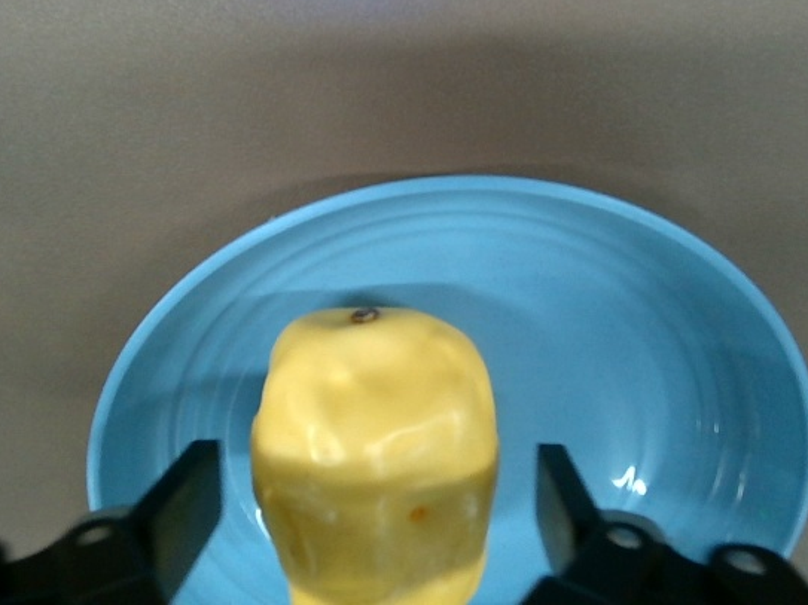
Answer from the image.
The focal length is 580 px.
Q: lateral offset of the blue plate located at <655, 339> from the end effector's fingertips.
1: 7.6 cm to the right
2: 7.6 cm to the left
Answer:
1: 7.6 cm to the right
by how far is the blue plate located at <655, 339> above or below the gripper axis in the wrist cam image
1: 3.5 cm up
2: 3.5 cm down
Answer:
1: 3.5 cm up
